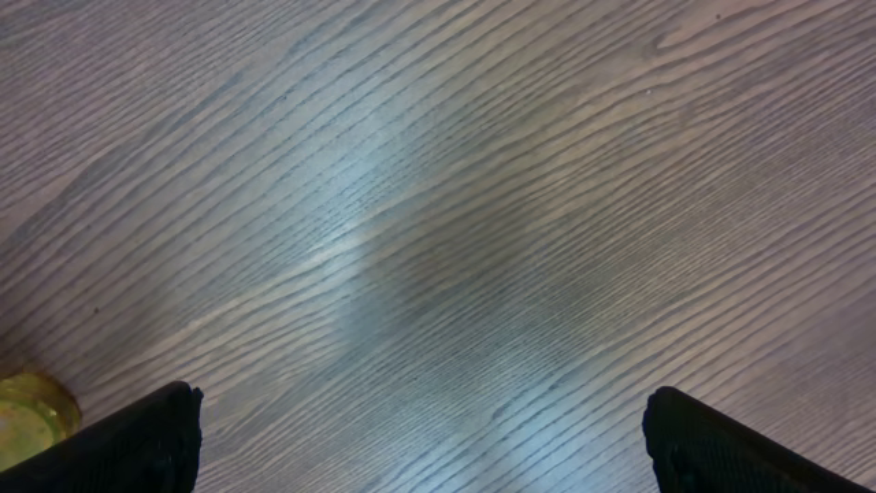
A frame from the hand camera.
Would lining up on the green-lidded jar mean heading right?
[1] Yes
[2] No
[2] No

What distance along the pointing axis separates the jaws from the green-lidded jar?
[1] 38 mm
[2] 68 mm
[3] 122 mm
[3] 122 mm

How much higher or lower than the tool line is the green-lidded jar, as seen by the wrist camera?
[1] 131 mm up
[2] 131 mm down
[2] 131 mm down

